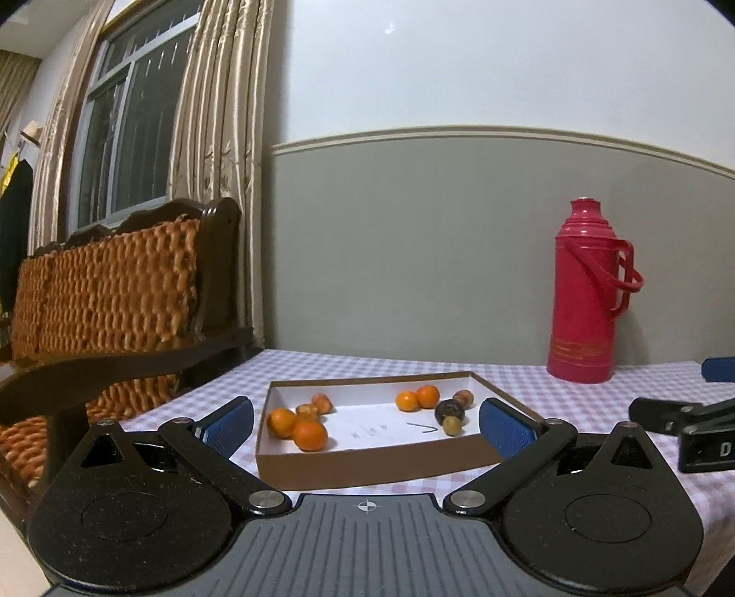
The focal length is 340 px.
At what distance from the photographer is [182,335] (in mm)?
689

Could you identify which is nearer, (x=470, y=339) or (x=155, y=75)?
(x=470, y=339)

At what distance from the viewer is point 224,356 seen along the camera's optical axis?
0.754 meters

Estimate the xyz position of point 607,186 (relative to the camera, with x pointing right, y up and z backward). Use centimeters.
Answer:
(57.2, 31.1, -63.6)

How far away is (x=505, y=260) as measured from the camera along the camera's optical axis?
0.732 metres

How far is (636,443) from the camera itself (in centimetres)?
6.9

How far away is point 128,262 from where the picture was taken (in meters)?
0.793

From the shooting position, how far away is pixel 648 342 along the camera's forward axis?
0.649 metres

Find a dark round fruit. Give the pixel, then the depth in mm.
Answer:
(449, 411), 445 mm

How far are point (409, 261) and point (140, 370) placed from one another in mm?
610

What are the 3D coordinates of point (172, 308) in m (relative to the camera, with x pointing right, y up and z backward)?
(-0.462, 0.018, -0.717)

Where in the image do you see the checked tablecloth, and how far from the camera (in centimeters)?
(574,404), 48.4 centimeters

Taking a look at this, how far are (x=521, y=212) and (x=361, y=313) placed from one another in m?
0.453

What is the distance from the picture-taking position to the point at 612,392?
0.515m

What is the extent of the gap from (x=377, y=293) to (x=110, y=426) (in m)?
0.756

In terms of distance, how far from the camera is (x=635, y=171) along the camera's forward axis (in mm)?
606

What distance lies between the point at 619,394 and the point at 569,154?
0.553 metres

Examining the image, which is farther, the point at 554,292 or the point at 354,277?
the point at 354,277

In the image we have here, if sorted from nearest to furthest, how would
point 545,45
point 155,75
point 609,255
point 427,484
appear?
point 427,484 → point 609,255 → point 545,45 → point 155,75

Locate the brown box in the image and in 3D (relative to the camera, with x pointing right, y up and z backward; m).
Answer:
[381, 469], at (0.013, -0.152, -0.320)
